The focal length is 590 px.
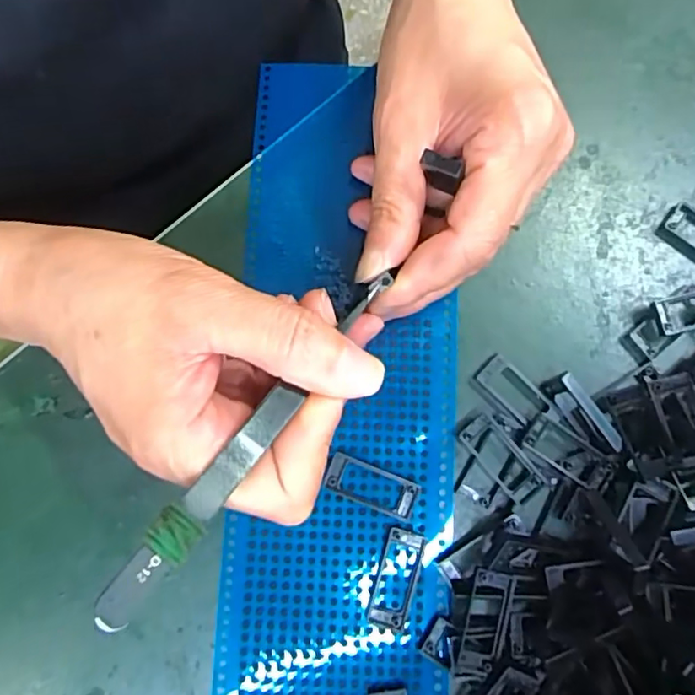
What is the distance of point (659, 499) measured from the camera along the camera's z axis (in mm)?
221

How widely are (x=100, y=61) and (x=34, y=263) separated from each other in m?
0.077

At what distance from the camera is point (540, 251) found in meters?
0.250

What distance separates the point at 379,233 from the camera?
213 millimetres

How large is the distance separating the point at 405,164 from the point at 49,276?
0.123 meters

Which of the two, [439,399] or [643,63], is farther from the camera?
[643,63]

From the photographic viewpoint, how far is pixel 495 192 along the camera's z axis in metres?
0.189

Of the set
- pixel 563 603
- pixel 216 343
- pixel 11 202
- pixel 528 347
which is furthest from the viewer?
pixel 11 202

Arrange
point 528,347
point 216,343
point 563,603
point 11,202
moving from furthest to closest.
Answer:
point 11,202 > point 528,347 > point 563,603 > point 216,343

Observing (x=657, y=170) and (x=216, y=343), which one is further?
(x=657, y=170)

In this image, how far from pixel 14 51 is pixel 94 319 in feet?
0.297

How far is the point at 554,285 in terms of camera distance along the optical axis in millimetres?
249

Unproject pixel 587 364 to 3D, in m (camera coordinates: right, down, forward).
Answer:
(0.099, 0.007, 0.243)

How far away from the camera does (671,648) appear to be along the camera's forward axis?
198 millimetres

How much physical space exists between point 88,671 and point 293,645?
3.03 inches

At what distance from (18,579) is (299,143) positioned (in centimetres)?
20.7

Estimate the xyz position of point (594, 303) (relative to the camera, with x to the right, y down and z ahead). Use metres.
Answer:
(0.104, -0.019, 0.248)

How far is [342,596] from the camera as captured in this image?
0.744ft

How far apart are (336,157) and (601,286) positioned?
12.6cm

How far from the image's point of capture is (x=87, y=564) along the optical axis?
22.8cm

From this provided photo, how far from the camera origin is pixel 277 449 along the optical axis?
0.572 ft

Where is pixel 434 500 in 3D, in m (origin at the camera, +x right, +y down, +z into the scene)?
(0.035, 0.061, 0.233)

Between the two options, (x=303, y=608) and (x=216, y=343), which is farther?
(x=303, y=608)
